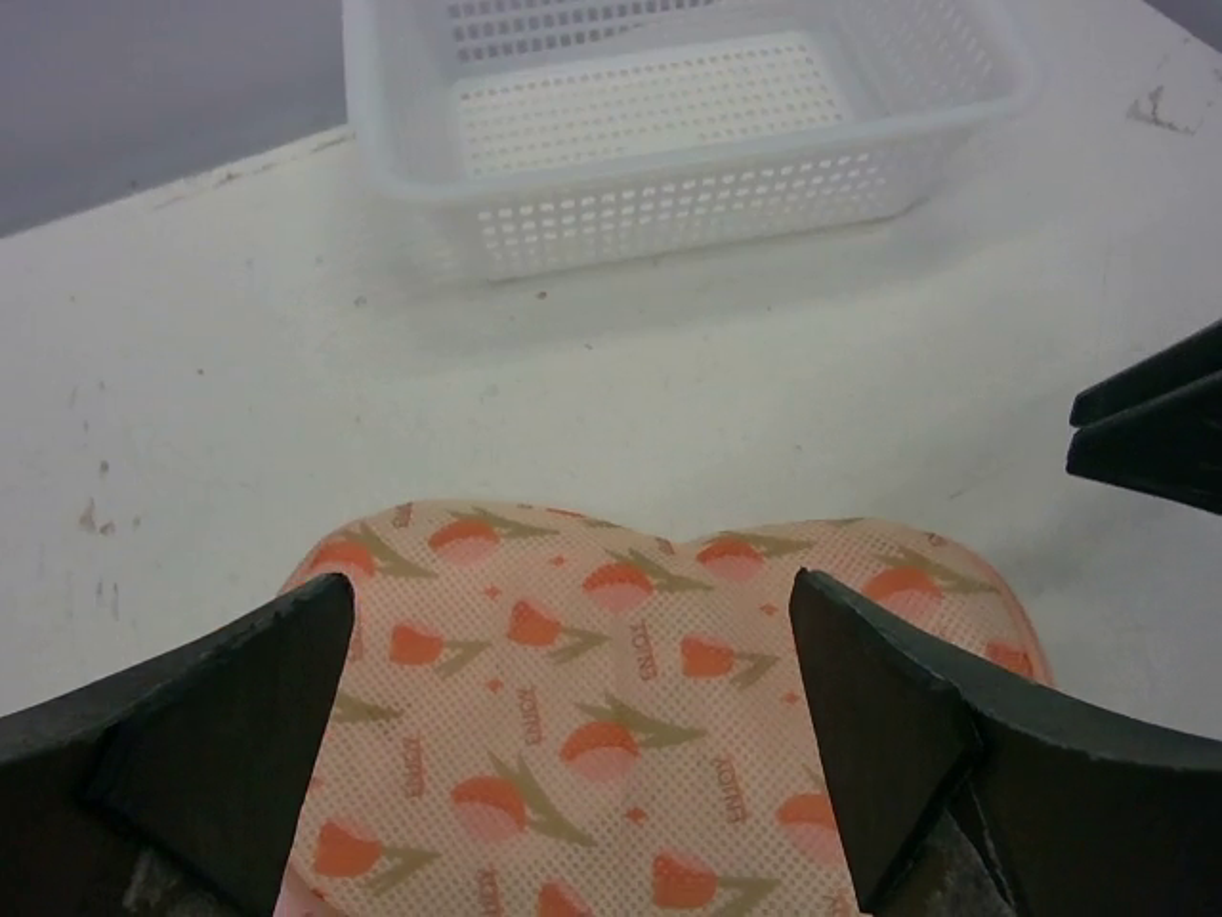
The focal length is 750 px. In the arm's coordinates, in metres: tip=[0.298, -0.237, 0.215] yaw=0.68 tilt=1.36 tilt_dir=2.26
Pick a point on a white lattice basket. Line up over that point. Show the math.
White lattice basket: pixel (548, 134)
Spot straight below the gripper: (616, 727)
Error right in the picture: about -0.046 m
Error up in the picture: about 0.391 m
Picture right, in the arm's axes = (cos(yaw), sin(yaw)) = (cos(0.68), sin(0.68)) = (0.778, 0.629)
Picture up, in the arm's axes = (-sin(yaw), cos(yaw)) = (-0.629, 0.778)
Move = error right * picture right + error up * picture up = -0.046 * (0.778, 0.629) + 0.391 * (-0.629, 0.778) = (-0.282, 0.275) m
Target = tip + move = (0.298, -0.237) + (-0.282, 0.275) = (0.016, 0.038) m
Length of the move = sqrt((-0.282)^2 + 0.275^2) = 0.394 m
Lined up before the move (within 0.02 m)? 0.394 >= 0.02, so no
